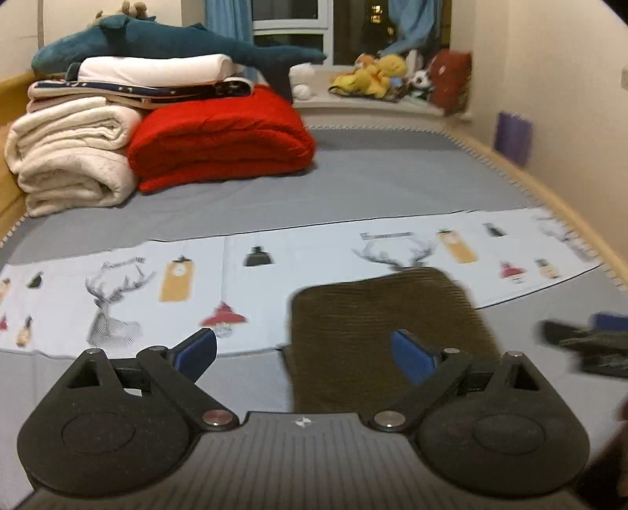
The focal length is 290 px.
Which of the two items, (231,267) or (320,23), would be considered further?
(320,23)

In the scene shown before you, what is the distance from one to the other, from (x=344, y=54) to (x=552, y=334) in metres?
2.173

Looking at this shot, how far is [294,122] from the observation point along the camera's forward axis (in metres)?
0.823

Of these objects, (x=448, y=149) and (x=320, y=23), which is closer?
(x=448, y=149)

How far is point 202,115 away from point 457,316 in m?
0.780

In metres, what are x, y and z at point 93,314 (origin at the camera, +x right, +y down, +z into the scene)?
(-0.417, 0.100, 0.457)

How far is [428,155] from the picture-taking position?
1071mm

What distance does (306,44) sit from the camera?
1.691 meters

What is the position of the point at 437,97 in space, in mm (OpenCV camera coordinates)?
(721, -907, 1298)

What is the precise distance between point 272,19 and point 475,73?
1408 mm

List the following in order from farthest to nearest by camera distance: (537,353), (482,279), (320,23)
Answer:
1. (320,23)
2. (482,279)
3. (537,353)

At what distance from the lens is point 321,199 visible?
0.768 metres

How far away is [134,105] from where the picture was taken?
28.51 inches

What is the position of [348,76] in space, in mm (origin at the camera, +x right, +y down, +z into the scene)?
(244, -1062, 1407)

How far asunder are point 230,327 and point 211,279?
0.412ft

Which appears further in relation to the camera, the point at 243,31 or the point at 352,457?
the point at 243,31

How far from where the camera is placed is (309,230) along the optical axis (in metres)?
0.662

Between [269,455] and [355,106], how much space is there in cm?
146.1

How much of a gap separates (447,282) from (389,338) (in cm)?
14.5

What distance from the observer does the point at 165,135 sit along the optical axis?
0.699 meters

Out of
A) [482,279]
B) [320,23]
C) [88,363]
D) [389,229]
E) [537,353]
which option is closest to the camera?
[88,363]

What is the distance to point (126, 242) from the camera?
0.634 metres

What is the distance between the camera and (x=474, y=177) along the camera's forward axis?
3.046 feet
